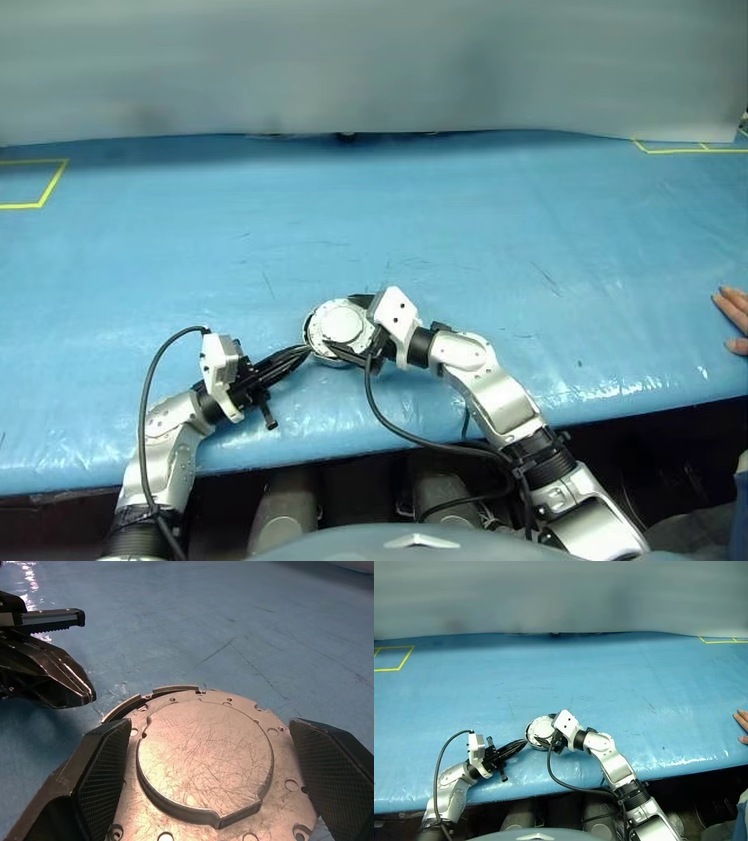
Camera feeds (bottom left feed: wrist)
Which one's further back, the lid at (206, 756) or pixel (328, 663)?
pixel (328, 663)
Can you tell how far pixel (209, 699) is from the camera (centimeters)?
roughly 12.6 centimeters
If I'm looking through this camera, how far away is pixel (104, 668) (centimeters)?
roughly 21.2 centimeters
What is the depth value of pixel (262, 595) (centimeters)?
roughly 36.9 centimeters
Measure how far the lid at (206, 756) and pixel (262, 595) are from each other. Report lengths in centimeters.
roughly 35.7 centimeters
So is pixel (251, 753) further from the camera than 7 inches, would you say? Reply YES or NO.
NO
